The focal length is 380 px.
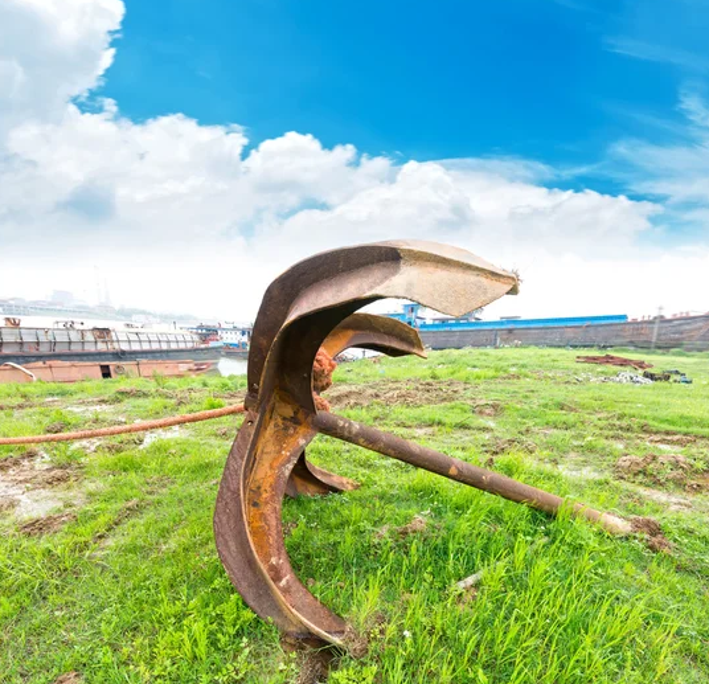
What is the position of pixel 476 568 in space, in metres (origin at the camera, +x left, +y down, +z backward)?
(-0.73, 1.34, -2.23)

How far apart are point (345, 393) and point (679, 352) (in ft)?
93.9

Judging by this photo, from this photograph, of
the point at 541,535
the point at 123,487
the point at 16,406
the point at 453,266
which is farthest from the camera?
the point at 16,406

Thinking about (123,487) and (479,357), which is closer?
(123,487)

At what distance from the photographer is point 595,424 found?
5.95 meters

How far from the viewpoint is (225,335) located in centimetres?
6725

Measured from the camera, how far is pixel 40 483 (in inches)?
145

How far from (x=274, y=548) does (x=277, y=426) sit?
65 cm

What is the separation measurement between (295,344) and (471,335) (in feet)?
125

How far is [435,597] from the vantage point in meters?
1.96

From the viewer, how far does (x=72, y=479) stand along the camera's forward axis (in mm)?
3746

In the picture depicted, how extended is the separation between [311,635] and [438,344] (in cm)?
3861

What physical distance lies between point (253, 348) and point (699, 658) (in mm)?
2681

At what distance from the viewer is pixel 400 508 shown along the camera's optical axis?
2.93 metres

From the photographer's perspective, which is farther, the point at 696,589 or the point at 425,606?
the point at 696,589

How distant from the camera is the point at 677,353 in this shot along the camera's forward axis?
25111 mm

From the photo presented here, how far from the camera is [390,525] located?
267cm

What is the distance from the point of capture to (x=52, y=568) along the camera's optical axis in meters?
2.37

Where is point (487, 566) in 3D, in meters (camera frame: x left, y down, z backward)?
(-0.76, 1.28, -2.14)

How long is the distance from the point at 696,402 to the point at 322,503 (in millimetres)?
8500

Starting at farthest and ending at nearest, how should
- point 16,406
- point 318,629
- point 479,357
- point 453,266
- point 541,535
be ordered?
1. point 479,357
2. point 16,406
3. point 541,535
4. point 318,629
5. point 453,266

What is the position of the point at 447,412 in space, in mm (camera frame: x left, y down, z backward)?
(-1592, 1206, -6435)

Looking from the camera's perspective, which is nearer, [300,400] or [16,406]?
[300,400]
